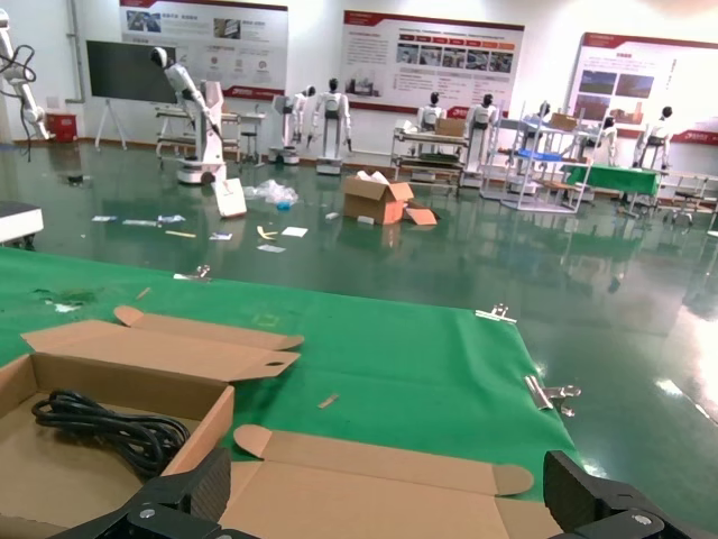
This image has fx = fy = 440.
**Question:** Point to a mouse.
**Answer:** I can't spot any mouse.

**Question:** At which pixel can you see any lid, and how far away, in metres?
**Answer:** (370, 494), 0.40 metres

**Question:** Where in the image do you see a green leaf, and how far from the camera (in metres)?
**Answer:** I can't see the green leaf here.

